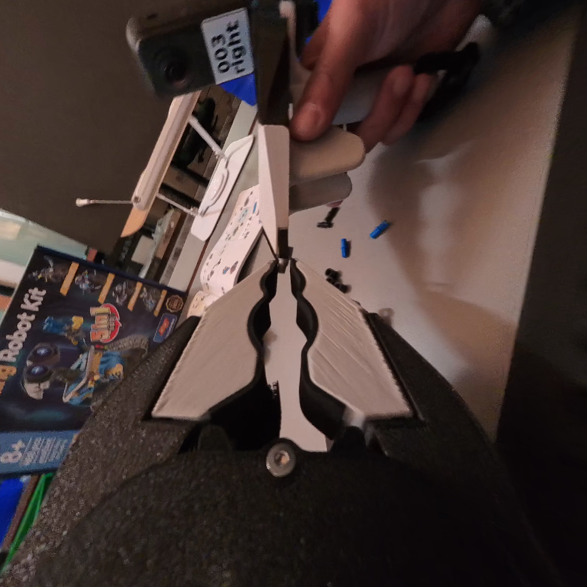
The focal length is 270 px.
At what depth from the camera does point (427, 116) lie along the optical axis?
199 millimetres

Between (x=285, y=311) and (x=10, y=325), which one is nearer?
(x=285, y=311)

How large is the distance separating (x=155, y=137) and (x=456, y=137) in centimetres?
42.2

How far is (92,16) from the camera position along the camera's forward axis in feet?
1.199

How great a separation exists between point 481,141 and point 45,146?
0.549m

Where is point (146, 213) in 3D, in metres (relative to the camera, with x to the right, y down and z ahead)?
(-0.248, -0.134, 0.435)

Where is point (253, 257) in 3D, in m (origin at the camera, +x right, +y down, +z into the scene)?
(-0.053, -0.047, 0.346)

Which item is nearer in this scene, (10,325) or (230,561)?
(230,561)

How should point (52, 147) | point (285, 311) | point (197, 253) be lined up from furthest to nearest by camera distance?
point (197, 253) → point (52, 147) → point (285, 311)

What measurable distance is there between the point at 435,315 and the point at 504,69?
0.162 m

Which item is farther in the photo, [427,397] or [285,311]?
[285,311]

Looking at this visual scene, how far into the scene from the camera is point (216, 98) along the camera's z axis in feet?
8.090

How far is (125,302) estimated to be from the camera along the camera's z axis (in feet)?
1.404

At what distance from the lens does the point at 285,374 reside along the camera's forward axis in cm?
23.2

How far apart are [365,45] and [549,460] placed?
198 millimetres

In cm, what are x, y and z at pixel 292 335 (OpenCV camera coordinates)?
(-0.2, 3.8, 24.1)

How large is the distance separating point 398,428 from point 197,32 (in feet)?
0.774

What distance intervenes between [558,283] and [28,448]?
1.981 feet

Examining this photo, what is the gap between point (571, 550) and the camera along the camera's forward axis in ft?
0.275

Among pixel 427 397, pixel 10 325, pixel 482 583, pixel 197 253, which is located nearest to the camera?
pixel 482 583

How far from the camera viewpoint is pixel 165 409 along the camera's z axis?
6.4cm

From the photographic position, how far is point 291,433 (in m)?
0.207

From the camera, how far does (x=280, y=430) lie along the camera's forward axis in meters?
0.216
